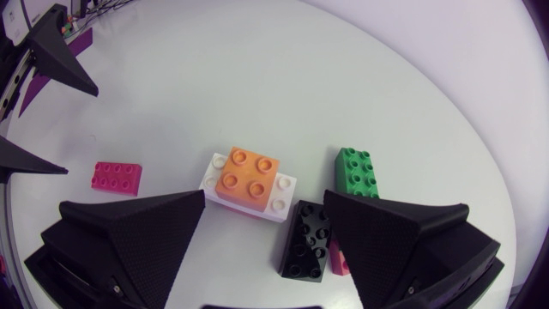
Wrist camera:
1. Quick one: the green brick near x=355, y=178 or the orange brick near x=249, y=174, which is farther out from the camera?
green brick
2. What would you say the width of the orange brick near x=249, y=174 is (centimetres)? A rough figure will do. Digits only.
3
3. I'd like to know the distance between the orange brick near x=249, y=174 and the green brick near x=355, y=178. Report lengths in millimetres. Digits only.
92
